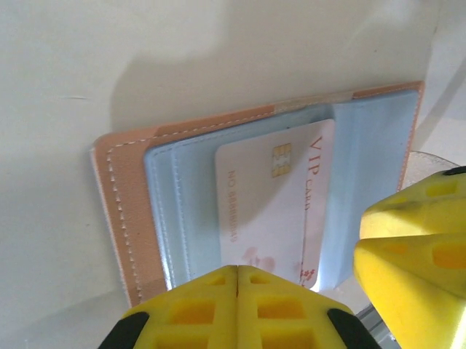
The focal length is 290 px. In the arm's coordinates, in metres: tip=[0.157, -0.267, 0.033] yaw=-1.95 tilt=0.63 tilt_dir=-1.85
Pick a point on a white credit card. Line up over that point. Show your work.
White credit card: at (263, 174)
Spot straight below the gripper: (222, 265)
Offset right in the image ≈ 0.017 m
Offset up in the image ≈ 0.030 m
Image right, in the arm's axes = (cos(yaw), sin(yaw)) = (cos(-1.95), sin(-1.95)) = (-0.370, -0.929)
Image up, in the arm's axes = (-sin(yaw), cos(yaw)) = (0.929, -0.370)
Move = offset right × image right + offset up × image up = 0.017 × (-0.370, -0.929) + 0.030 × (0.929, -0.370) = (0.022, -0.027) m
Target = tip + move = (0.157, -0.267) + (0.022, -0.027) = (0.179, -0.294) m
Distance to move = √(0.022² + (-0.027)²) = 0.035 m
Lined up already (within 0.02 m)? 0.035 ≥ 0.02, so no
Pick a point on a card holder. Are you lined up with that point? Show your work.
Card holder: at (374, 125)
Spot straight below the gripper: (222, 265)
Offset right in the image ≈ 0.078 m
Offset up in the image ≈ 0.039 m
Image right, in the arm's axes = (cos(yaw), sin(yaw)) = (cos(-1.95), sin(-1.95)) = (-0.370, -0.929)
Image up, in the arm's axes = (-sin(yaw), cos(yaw)) = (0.929, -0.370)
Move = offset right × image right + offset up × image up = 0.078 × (-0.370, -0.929) + 0.039 × (0.929, -0.370) = (0.007, -0.087) m
Target = tip + move = (0.157, -0.267) + (0.007, -0.087) = (0.164, -0.354) m
Distance to move = √(0.007² + (-0.087)²) = 0.087 m
Lined up (within 0.02 m)? 0.087 ≥ 0.02, so no
